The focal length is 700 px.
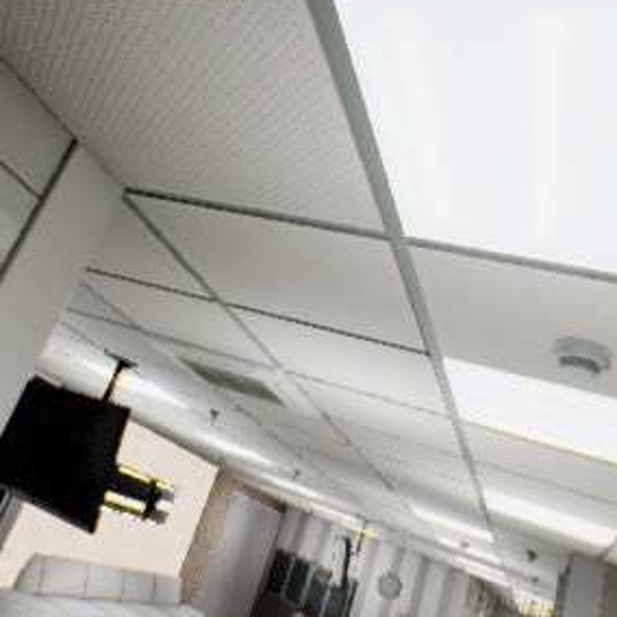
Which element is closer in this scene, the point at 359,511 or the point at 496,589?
the point at 359,511

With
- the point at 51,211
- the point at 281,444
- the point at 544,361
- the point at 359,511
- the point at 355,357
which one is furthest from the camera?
the point at 359,511

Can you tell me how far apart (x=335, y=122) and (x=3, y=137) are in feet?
3.15

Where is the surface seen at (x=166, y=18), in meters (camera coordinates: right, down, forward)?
(-0.29, -0.60, 1.35)

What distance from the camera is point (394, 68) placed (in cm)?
128

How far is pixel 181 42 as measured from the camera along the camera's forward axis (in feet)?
4.63

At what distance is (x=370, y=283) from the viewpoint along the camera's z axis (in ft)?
7.75

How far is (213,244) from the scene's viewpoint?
8.26ft

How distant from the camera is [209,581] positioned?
1608cm

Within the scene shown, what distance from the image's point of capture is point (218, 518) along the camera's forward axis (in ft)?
52.8

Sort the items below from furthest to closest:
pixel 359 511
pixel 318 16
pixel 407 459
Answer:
pixel 359 511 > pixel 407 459 > pixel 318 16

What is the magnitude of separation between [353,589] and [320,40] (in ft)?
61.6

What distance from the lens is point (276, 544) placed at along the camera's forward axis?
19.8 meters

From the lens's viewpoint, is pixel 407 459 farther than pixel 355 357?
Yes

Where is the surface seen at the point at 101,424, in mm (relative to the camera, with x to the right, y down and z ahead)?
(-1532, 817, 5198)

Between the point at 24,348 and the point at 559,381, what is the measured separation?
1857 millimetres

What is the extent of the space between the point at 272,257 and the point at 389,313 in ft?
1.59

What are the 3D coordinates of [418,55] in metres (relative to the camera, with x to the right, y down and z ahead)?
(0.20, -0.46, 1.22)

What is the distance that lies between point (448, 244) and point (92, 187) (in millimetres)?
1129

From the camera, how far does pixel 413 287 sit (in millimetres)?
2305

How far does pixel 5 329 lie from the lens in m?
1.99

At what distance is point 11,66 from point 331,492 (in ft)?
31.7

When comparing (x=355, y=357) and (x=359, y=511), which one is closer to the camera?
(x=355, y=357)
